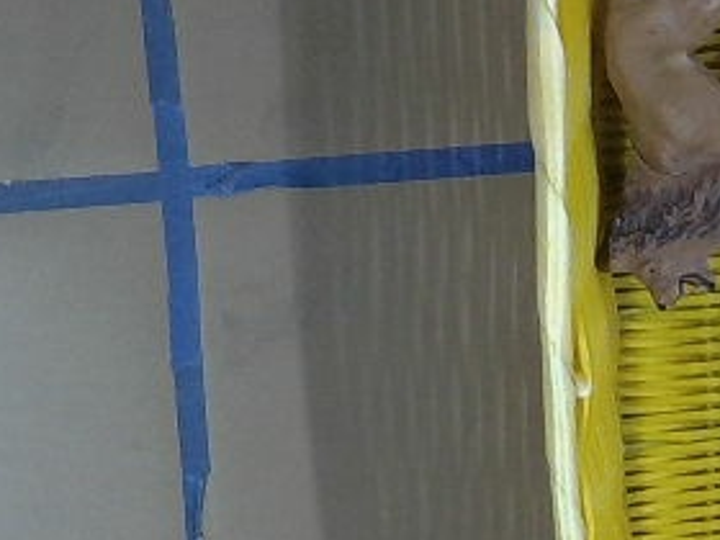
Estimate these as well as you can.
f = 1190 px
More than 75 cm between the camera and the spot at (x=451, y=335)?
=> No.
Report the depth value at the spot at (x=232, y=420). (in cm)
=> 40.1 cm.
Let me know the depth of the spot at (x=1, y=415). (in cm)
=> 39.1 cm.
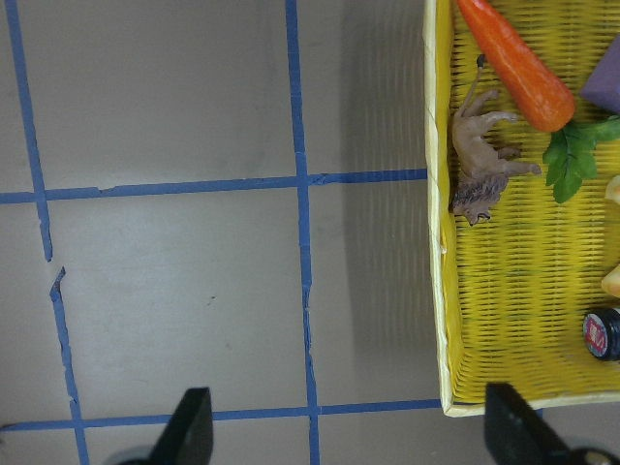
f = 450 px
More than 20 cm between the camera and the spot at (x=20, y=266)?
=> Yes.
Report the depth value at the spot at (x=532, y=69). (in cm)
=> 36.5 cm.
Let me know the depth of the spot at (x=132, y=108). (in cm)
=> 40.1 cm.
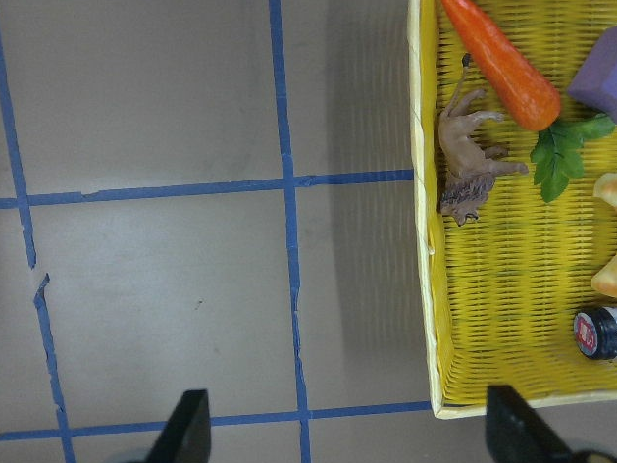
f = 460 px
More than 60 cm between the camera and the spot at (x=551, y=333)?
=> No.
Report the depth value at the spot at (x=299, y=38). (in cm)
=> 39.3 cm.
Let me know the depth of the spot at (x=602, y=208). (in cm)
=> 42.2 cm.
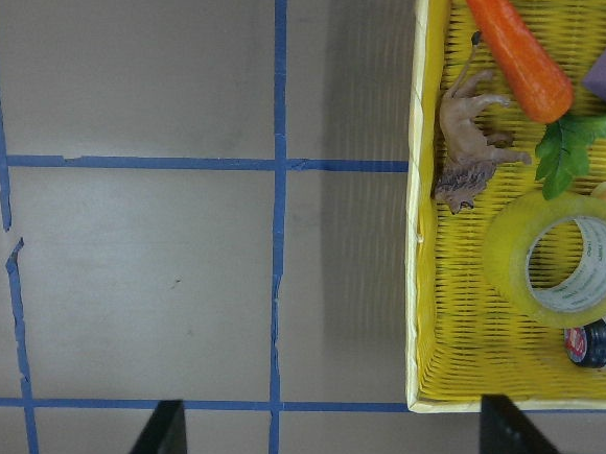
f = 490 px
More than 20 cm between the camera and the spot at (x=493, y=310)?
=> Yes.
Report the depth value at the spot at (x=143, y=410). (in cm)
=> 47.4 cm.
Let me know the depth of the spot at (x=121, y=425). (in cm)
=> 47.7 cm.
